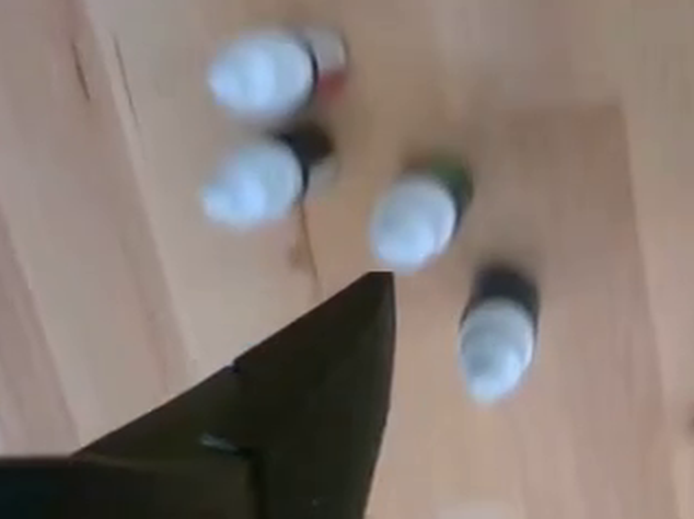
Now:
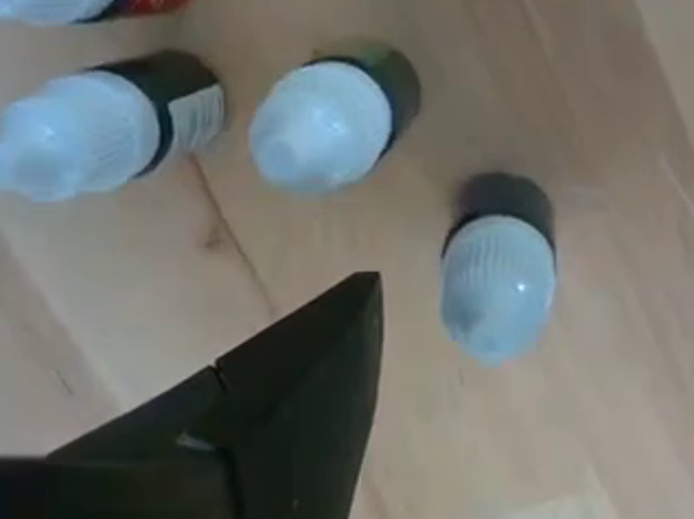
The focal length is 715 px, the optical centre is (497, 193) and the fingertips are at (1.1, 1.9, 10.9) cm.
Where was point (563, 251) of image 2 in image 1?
[541, 333]
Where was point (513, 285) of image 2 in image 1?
[505, 351]
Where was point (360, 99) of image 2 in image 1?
[443, 216]
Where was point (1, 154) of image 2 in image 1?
[216, 196]
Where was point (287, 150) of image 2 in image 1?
[395, 241]
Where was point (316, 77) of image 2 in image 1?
[422, 196]
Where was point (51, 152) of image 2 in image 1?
[244, 197]
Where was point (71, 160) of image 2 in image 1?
[255, 205]
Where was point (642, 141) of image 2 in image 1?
[612, 271]
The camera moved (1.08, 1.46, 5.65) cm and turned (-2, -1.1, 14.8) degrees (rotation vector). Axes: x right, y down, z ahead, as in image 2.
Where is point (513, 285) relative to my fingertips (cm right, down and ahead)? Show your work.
In image 1: (505, 351)
Lens distortion: small
Without the rotation = (505, 351) rotated by (2, 1.1, -14.8) degrees = (555, 316)
Shift in x = 555 − 513 = 42 px
Pixels from centre = 555 − 497 = 58 px
Depth = (focal length × move right − pixels from centre × move ahead) ÷ shift = (715 × 1.08 − 58 × 5.65) ÷ 42 = (772.2 − 327.7) ÷ 42 = 444.5 ÷ 42 = 10.6 cm
Right of the camera = (x − centre x) × depth ÷ focal length = (513 − 497) × 10.6 ÷ 715 = 0.2 cm
Down from the camera = (y − centre y) × depth ÷ focal length = (285 − 193) × 10.6 ÷ 715 = 1.4 cm
Offset = (right, down, depth) − fingertips = (0.2, 1.4, 10.6) − (1.1, 1.9, 10.9) = (-0.9, -0.5, -0.3) cm
Is that point where the fingertips would close? yes
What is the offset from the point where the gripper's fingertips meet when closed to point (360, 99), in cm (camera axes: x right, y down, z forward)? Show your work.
In image 1: (443, 216)
Lens distortion: small
Without the rotation = (443, 216) rotated by (2, 1.1, -14.8) degrees = (461, 203)
Shift in y = 203 − 99 = 104 px
Pixels from centre = 203 − 193 = 10 px
Depth = (focal length × move down − pixels from centre × move ahead) ÷ shift = (715 × 1.46 − 10 × 5.65) ÷ 104 = (1043.9 − 56.5) ÷ 104 = 987.4 ÷ 104 = 9.5 cm
Right of the camera = (x − centre x) × depth ÷ focal length = (360 − 497) × 9.5 ÷ 715 = -1.8 cm
Down from the camera = (y − centre y) × depth ÷ focal length = (99 − 193) × 9.5 ÷ 715 = -1.2 cm
Offset = (right, down, depth) − fingertips = (-1.8, -1.2, 9.5) − (1.1, 1.9, 10.9) = (-2.9, -3.1, -1.4) cm
Is that point where the fingertips would close? no
